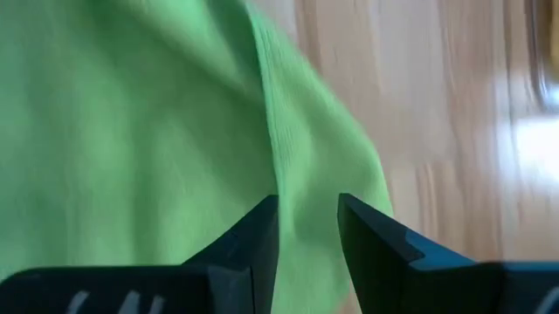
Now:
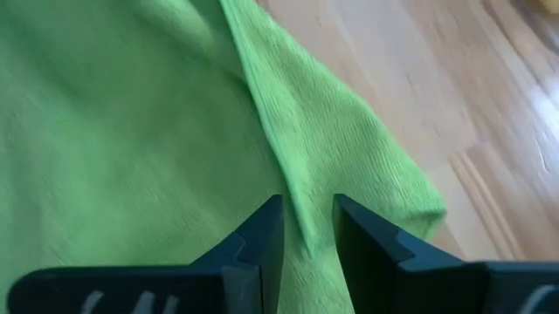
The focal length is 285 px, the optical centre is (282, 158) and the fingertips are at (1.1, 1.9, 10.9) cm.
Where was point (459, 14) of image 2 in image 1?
[481, 36]
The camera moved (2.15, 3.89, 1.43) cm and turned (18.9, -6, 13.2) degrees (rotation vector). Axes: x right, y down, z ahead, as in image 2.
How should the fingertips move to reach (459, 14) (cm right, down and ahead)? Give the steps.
Match in image 1: (481, 36)
Lens distortion: small
With the camera's turn undone = (481, 36) rotated by (-18.9, 6, -13.2) degrees = (482, 88)
Shift in y = 88 - 14 = 74 px
Pixels from centre = 88 - 158 = -70 px
Depth = (focal length × move down - pixels from centre × move ahead) / shift = (285 × 3.89 - (-70) × 1.43) / 74 = (1108.65 - (-100.1)) / 74 = 1208.75 / 74 = 16.3 cm
Right of the camera ≈ 10.3 cm
Down from the camera ≈ -8.3 cm
From the fingertips = (right, down, depth) - fingertips = (10.3, -8.3, 16.3) - (1.1, 1.9, 10.9) = (9.2, -10.2, 5.4) cm
Would the fingertips close on that exact spot? no
